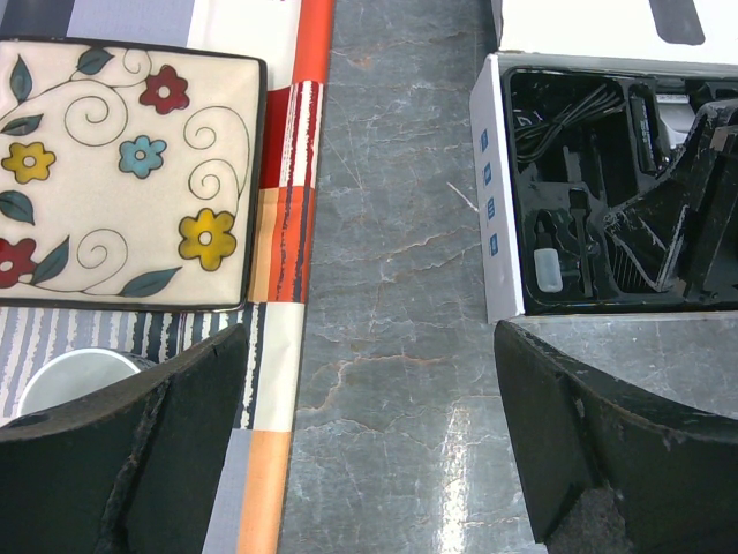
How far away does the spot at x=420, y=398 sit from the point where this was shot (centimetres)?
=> roughly 35.0 cm
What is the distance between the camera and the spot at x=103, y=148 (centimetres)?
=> roughly 34.8 cm
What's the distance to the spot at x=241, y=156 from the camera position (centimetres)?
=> roughly 35.1 cm
